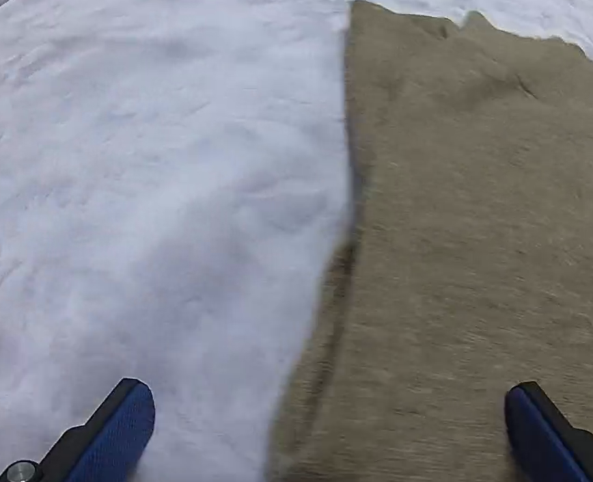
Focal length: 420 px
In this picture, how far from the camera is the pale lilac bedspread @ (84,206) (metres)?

0.142 m

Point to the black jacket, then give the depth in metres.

No black jacket in view, so I can't say.

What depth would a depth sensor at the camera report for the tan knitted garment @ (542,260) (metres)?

0.119 m

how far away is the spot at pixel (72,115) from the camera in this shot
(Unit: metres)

0.174 m

